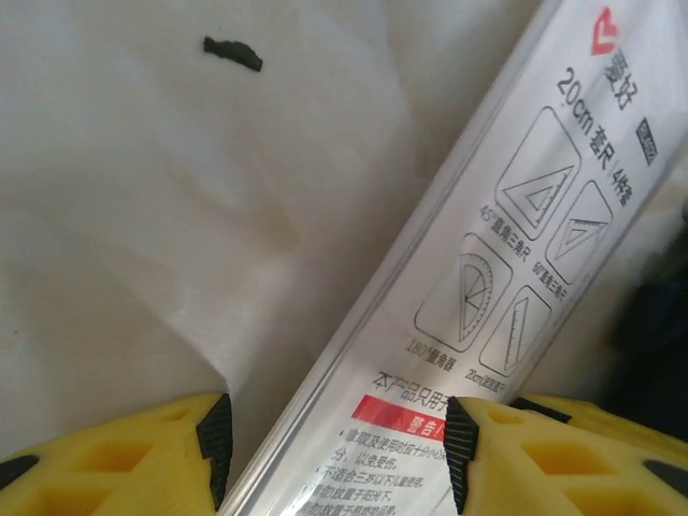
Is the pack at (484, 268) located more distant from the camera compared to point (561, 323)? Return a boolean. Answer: false
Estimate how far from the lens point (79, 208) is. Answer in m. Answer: about 0.067 metres
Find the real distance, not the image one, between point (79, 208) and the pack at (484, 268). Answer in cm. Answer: about 8.3 centimetres
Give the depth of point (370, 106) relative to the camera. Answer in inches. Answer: about 3.3 inches
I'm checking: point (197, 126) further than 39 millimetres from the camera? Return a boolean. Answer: true
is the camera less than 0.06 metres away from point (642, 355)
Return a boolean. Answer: false
